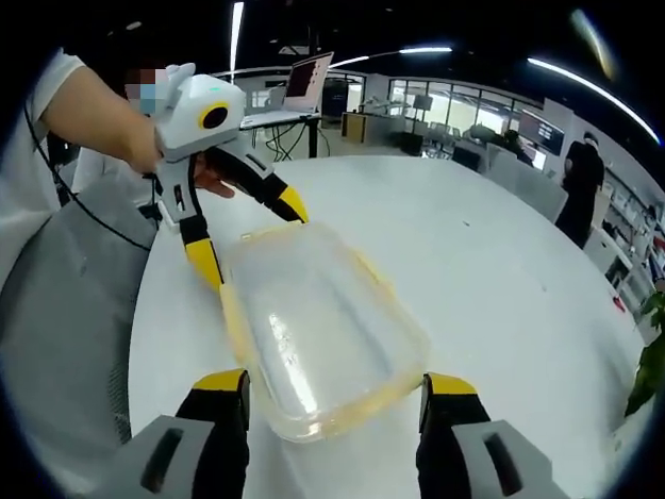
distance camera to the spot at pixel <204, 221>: 163 millimetres.
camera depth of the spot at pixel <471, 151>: 3036 millimetres.
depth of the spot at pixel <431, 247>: 323 millimetres.
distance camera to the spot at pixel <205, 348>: 178 millimetres.
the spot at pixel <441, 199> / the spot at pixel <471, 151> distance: 3681 millimetres.
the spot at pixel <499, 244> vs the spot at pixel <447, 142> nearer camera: The spot at pixel <499, 244>.
